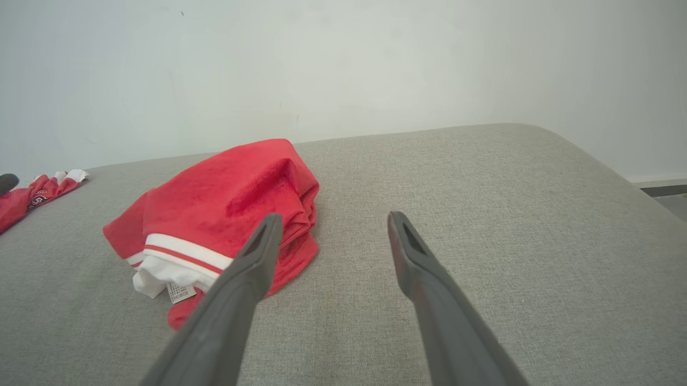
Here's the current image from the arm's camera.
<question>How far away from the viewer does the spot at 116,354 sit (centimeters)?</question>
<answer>21.8cm.</answer>
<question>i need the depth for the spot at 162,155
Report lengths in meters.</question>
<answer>0.713m.</answer>
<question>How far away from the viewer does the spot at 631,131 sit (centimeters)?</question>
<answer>62.2cm.</answer>
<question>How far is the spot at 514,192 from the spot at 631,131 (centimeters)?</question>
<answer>63.6cm.</answer>
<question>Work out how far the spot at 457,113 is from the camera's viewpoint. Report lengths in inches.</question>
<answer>24.5in.</answer>
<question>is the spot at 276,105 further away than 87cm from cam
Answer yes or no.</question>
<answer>No.</answer>
